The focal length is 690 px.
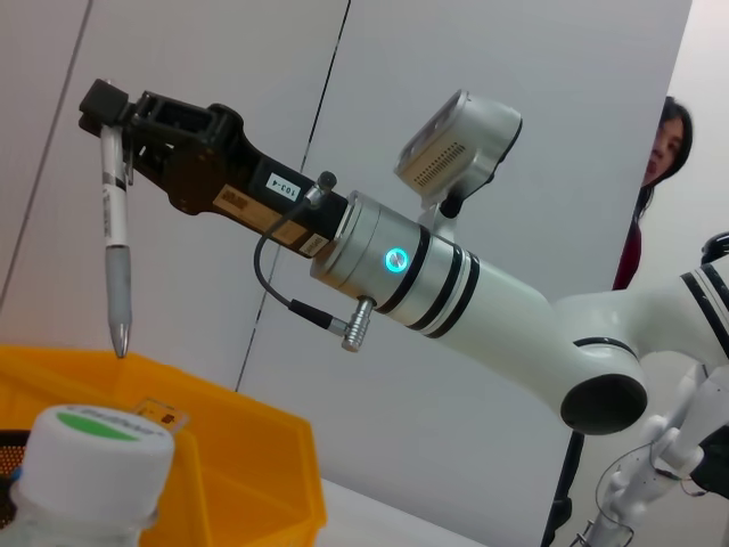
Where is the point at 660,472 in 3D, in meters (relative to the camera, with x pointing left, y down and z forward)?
(-0.752, 0.485, 1.737)

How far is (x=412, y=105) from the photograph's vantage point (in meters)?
0.85

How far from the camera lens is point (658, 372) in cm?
226.4

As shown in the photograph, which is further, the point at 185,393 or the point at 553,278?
the point at 553,278

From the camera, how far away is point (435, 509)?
803 mm

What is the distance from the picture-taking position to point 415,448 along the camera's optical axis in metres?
0.82

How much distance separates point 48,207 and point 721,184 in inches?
90.48

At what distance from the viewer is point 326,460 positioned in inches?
33.07

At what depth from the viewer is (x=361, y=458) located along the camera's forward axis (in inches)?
32.69

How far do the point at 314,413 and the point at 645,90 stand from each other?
21.05 inches

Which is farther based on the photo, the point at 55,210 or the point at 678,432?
the point at 678,432

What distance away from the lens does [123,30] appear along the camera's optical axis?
0.54 meters

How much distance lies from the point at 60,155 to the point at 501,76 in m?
0.52

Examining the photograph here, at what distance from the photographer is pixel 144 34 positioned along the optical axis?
557 mm

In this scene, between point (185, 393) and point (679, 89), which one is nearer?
point (185, 393)

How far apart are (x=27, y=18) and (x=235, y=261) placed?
0.38 m

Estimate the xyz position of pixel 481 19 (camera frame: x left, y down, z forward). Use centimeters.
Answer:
(-14.9, -30.7, 83.5)

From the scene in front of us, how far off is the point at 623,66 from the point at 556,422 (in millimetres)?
409

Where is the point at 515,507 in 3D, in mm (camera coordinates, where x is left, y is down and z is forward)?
(-177, 259, 782)

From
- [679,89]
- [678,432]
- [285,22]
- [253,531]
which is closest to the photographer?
[253,531]

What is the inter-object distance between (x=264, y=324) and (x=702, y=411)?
1310mm

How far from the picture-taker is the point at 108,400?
414 mm

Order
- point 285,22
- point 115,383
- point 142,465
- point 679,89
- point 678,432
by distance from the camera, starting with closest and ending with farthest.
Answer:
1. point 142,465
2. point 115,383
3. point 285,22
4. point 678,432
5. point 679,89
